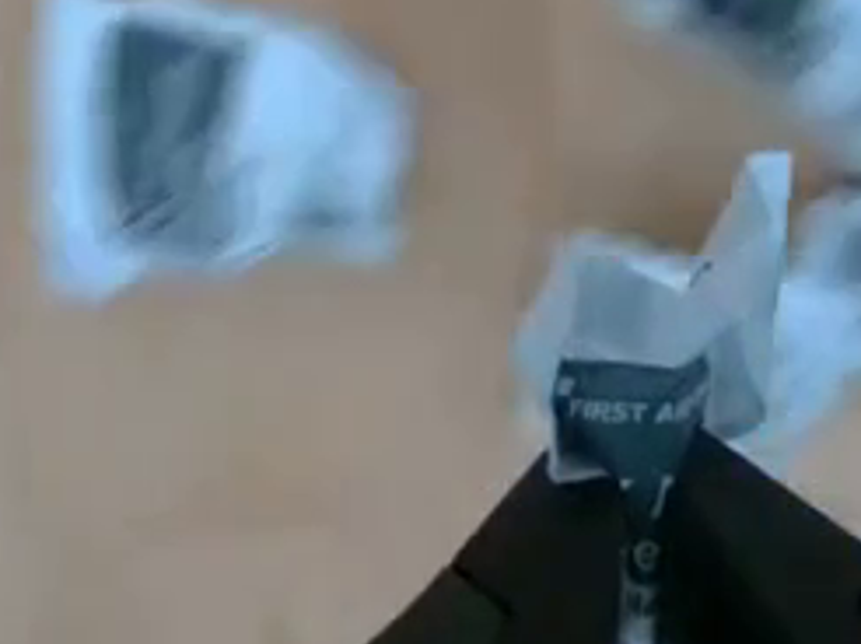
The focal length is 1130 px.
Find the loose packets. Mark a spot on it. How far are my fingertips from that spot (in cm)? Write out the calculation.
Where the fingertips would meet: at (625, 468), depth: about 10.9 cm
Loose packets: at (204, 127), depth: about 17.0 cm
Ahead = object depth - fingertip depth = 17.0 - 10.9 = 6.1 cm
Right of the fingertips: about -5.7 cm
Down from the fingertips: about -4.1 cm
Distance = sqrt(ahead^2 + right^2 + down^2) = sqrt(6.1^2 + (-5.7)^2 + (-4.1)^2) = 9.3 cm
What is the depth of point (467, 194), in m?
0.177
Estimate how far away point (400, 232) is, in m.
0.180
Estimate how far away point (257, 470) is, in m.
0.198
